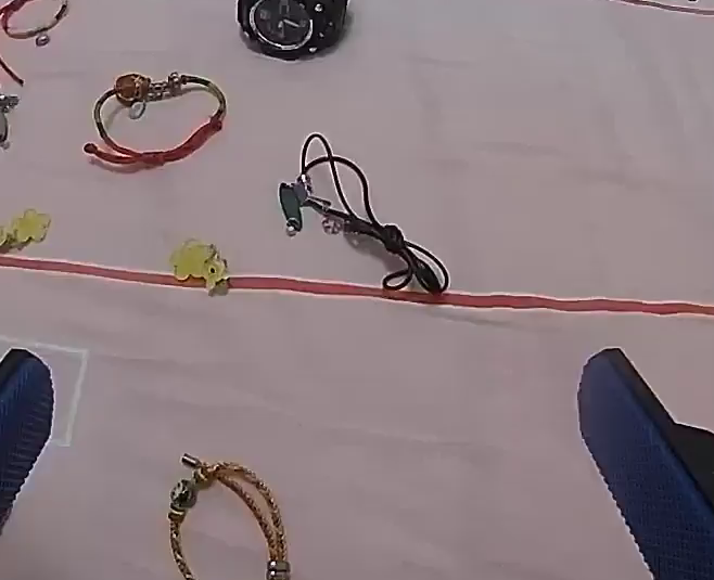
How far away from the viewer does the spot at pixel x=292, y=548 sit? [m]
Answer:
That's 0.250 m.
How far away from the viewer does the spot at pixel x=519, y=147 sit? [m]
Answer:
That's 0.342 m.
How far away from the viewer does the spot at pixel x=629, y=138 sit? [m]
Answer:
That's 0.350 m.
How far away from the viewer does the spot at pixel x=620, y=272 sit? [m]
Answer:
That's 0.307 m.
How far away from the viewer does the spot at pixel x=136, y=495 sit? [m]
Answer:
That's 0.255 m.
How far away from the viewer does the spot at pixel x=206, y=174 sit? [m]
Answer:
That's 0.326 m.
